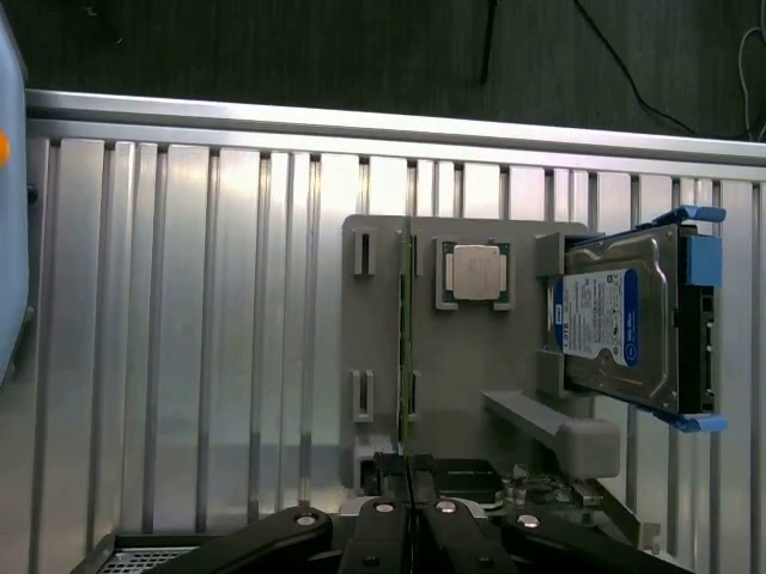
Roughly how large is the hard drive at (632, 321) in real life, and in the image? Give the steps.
Real span ≈ 10.3 cm
Edges: (629, 400), (636, 229)
Apparent span = √((636 - 629)² + (400 - 229)²) = 171 px
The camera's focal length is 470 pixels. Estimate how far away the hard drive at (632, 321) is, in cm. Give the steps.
Depth = focal length × real span / apparent span = 470 × 10.3 / 171 = 28.3 cm
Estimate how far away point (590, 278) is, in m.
0.32
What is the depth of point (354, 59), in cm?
125.3
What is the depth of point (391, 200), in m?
0.39
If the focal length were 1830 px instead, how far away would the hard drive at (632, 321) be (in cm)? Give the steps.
Depth = focal length × real span / apparent span = 1830 × 10.3 / 171 = 110.2 cm
